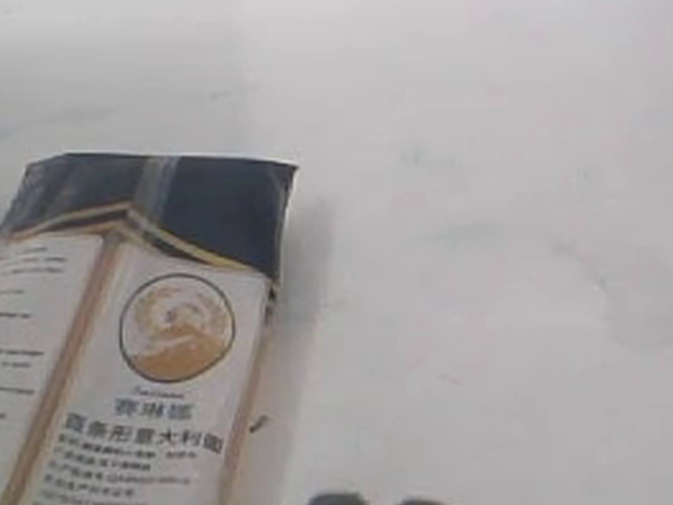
[request] What distance is the surface at (523, 113) from the camera at?
A: 0.32 m B: 0.22 m C: 0.15 m D: 0.47 m
[reply] D
[request] Which is nearest the camera out of the surface at (133, 478) and the surface at (671, 169)?
A: the surface at (671, 169) B: the surface at (133, 478)
[reply] B
[request] Hey, which is nearer the camera, the surface at (85, 128) or the surface at (169, 14)?
A: the surface at (85, 128) B: the surface at (169, 14)
[reply] A
[request] Camera-to-surface at (426, 485) range?
A: 0.32 m B: 0.15 m C: 0.22 m D: 0.10 m
[reply] A
[request] Estimate the distance between the camera and the surface at (16, 215).
A: 0.09 m B: 0.38 m C: 0.19 m D: 0.05 m
[reply] B
[request] Find the real distance, not the image one, between the surface at (523, 113) and the surface at (671, 169).
A: 0.12 m B: 0.06 m
[reply] B
